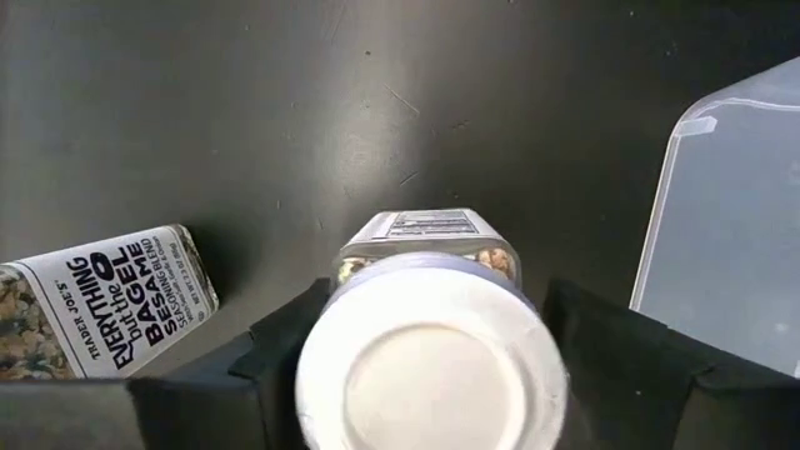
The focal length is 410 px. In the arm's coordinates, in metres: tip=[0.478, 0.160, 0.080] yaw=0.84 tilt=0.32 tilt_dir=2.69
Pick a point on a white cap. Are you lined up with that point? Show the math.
White cap: pixel (328, 374)
Going straight down, the gripper lands at: (440, 300)
Error right in the picture: about -0.019 m
Error up in the picture: about -0.003 m
Picture right, in the arm's axes = (cos(yaw), sin(yaw)) = (cos(0.84), sin(0.84)) = (0.667, 0.745)
Picture up, in the arm's axes = (-sin(yaw), cos(yaw)) = (-0.745, 0.667)
Move = error right * picture right + error up * picture up = -0.019 * (0.667, 0.745) + (-0.003) * (-0.745, 0.667) = (-0.010, -0.016) m
Goal = tip + move = (0.478, 0.160) + (-0.010, -0.016) = (0.468, 0.144) m
Length of the move = sqrt((-0.010)^2 + (-0.016)^2) = 0.019 m
Lined up (within 0.02 m)? 0.019 < 0.02, so yes
